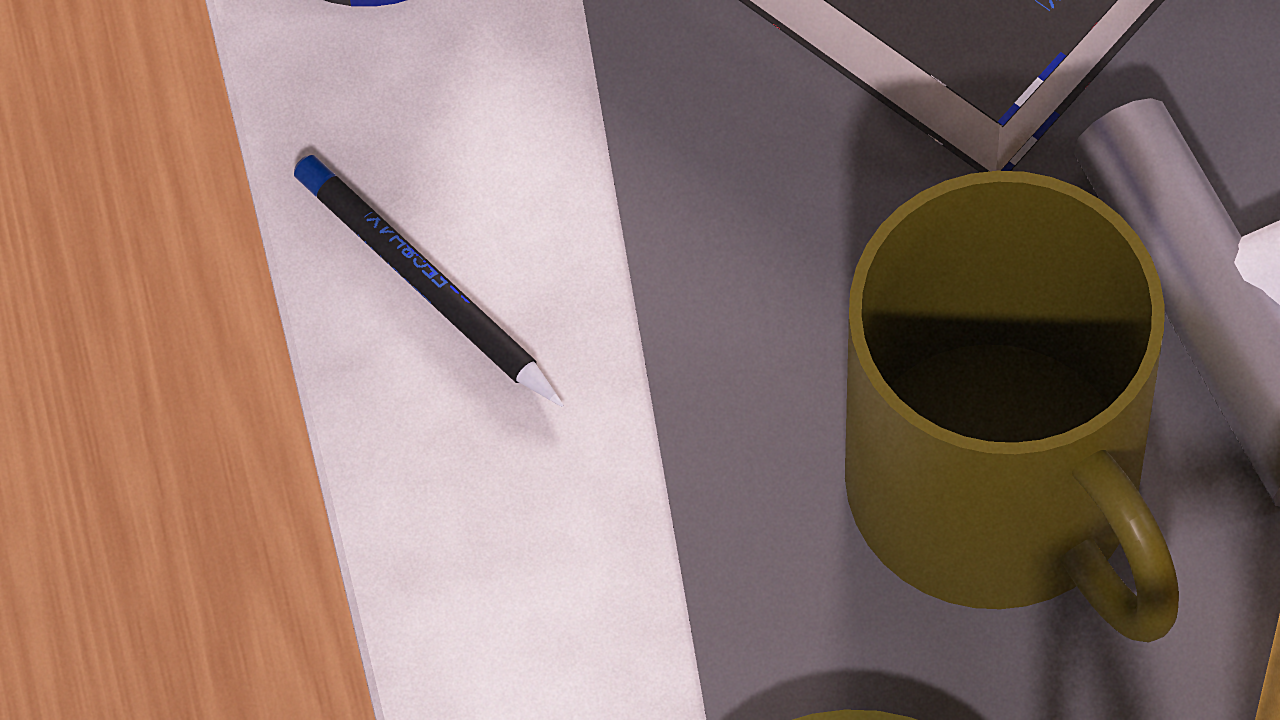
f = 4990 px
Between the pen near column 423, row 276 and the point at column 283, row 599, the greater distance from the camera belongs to the point at column 283, row 599.
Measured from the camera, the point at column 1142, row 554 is 1.18 m away.
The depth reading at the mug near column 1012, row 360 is 1.28 m.
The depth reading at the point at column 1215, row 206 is 1.28 m.
